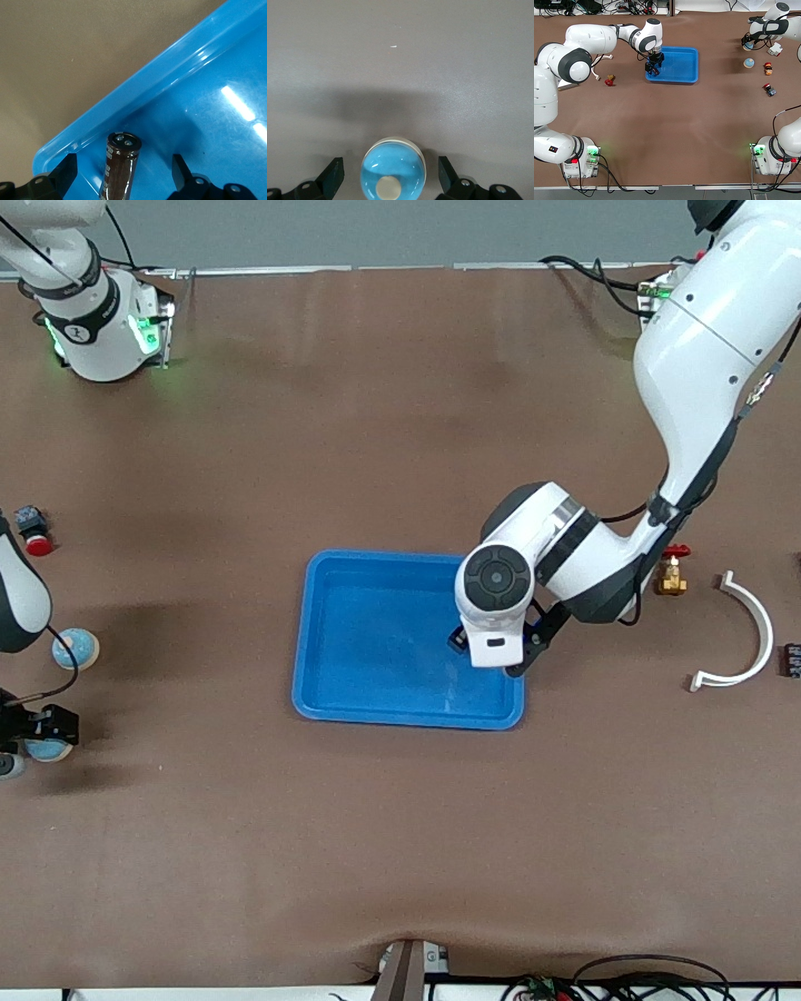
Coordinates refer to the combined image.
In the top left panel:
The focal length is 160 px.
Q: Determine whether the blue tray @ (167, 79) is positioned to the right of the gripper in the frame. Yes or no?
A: Yes.
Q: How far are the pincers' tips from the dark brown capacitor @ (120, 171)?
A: Looks like 35 millimeters.
